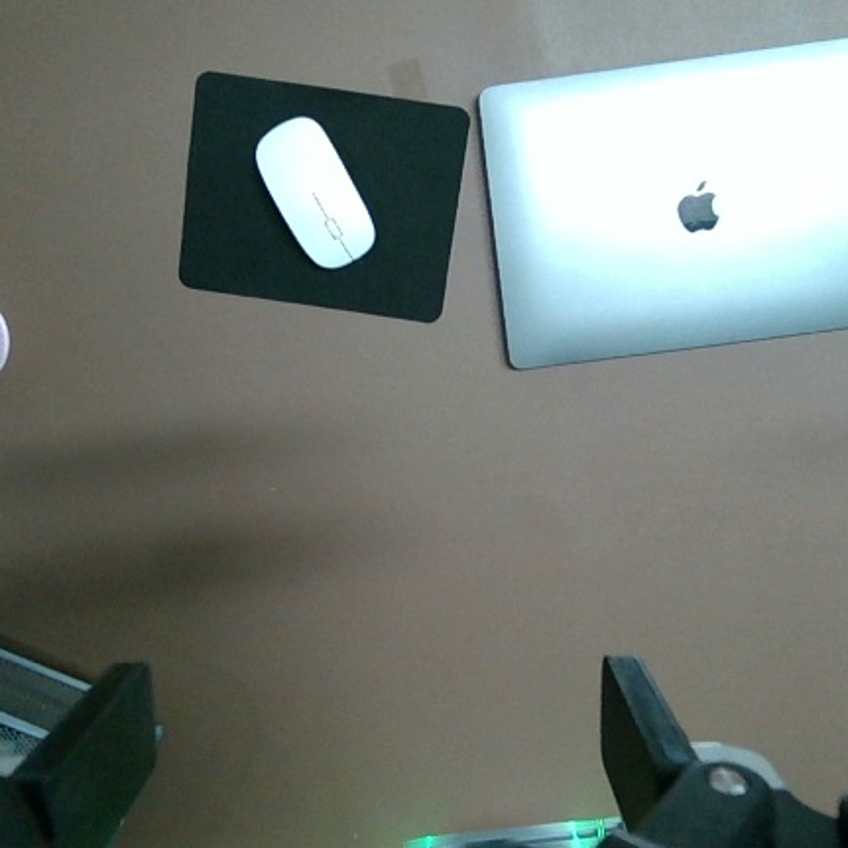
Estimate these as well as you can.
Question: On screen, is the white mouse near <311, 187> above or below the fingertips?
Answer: above

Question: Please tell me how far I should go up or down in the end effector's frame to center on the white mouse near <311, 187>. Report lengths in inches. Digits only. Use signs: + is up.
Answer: 6.8

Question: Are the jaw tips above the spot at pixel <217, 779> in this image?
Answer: yes

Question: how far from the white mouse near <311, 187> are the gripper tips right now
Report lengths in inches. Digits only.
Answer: 17.6

